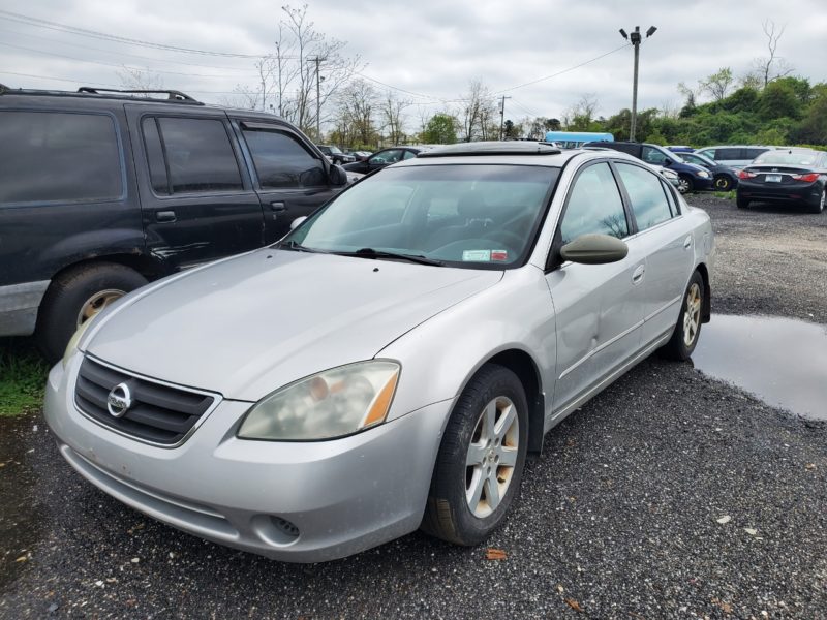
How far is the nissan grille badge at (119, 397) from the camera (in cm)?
200.5
